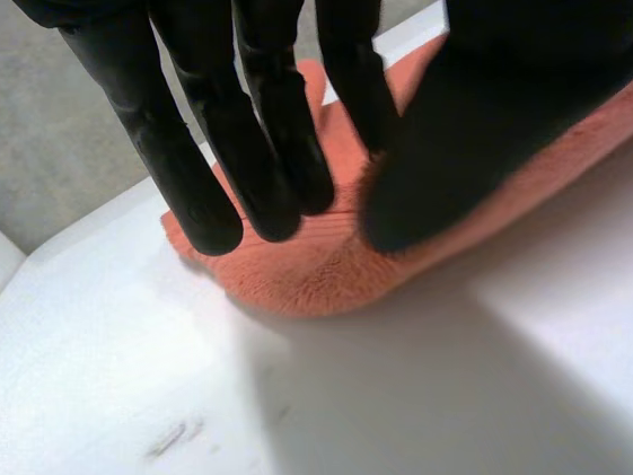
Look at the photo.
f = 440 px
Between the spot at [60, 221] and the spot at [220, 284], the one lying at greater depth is the spot at [60, 221].
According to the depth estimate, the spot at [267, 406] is 17.0 centimeters from the camera.
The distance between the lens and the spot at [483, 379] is 13.7 centimeters.
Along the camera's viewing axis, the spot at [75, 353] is 29.9 centimeters out.
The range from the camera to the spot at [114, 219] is 56.6 centimeters.
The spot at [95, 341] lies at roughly 29.9 centimeters from the camera.
